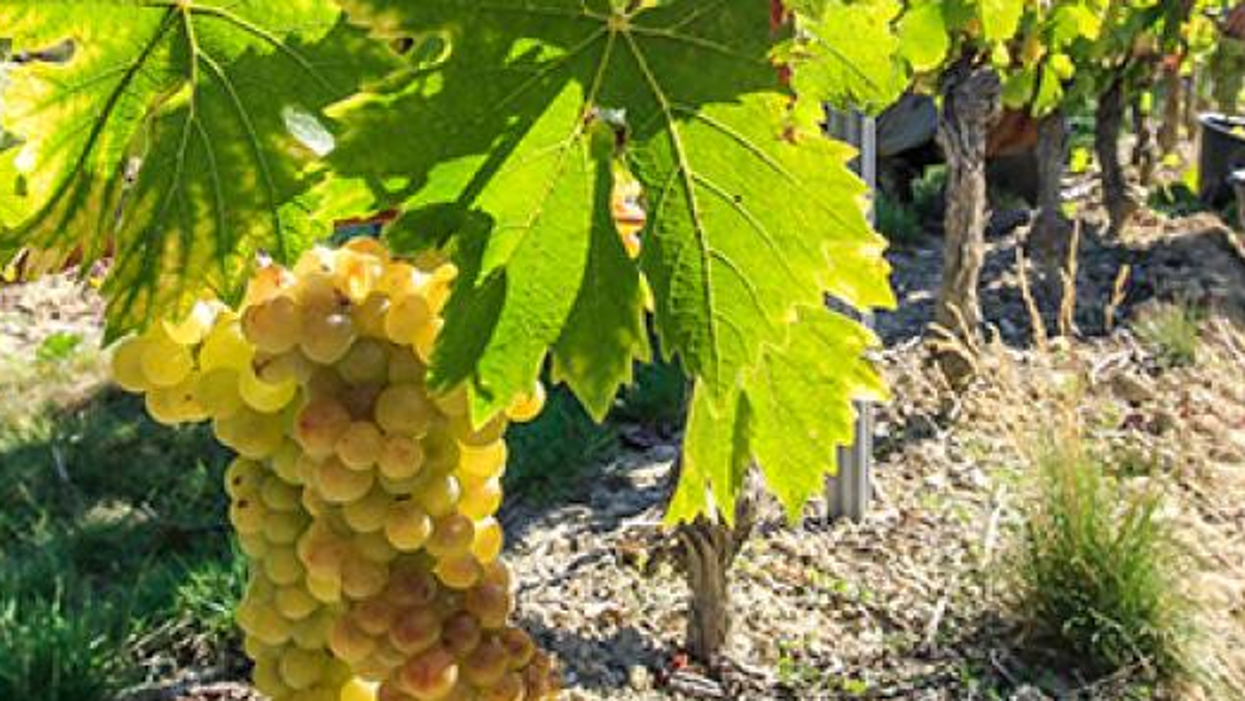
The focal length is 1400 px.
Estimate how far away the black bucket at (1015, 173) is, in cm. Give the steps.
Edges: (1026, 147), (1026, 206)
Actual size ≈ 31.4 cm
Size in the image = 206 - 147 = 59 px
Distance from the camera = focal length * actual size / size in the image = 1400 * 31.4 / 59 = 745.1 cm
